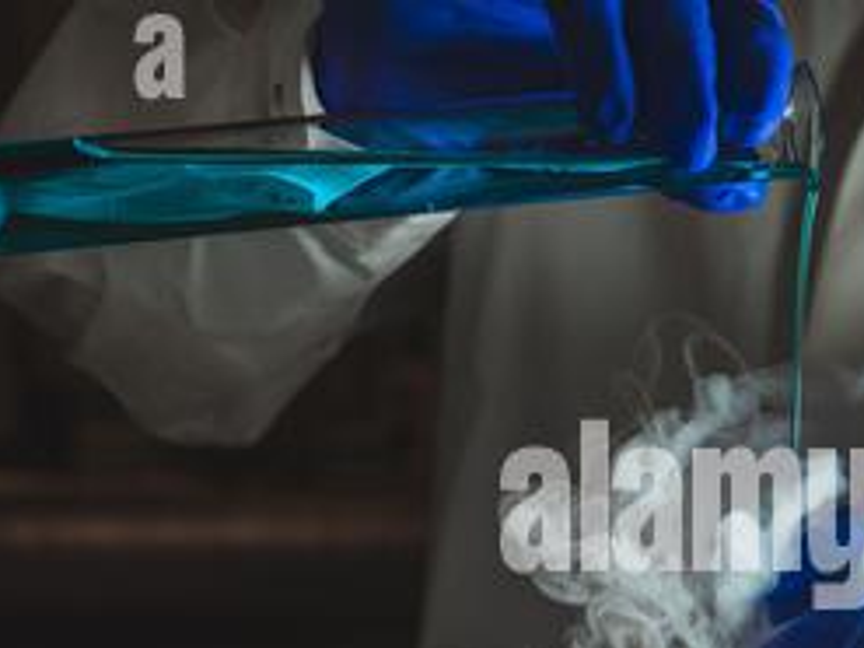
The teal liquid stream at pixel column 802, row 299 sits 88 cm from the camera.
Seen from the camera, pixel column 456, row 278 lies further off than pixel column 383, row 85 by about 14 cm.
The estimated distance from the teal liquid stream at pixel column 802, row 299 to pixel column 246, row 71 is 21 cm.
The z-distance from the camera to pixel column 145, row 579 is 95 cm.
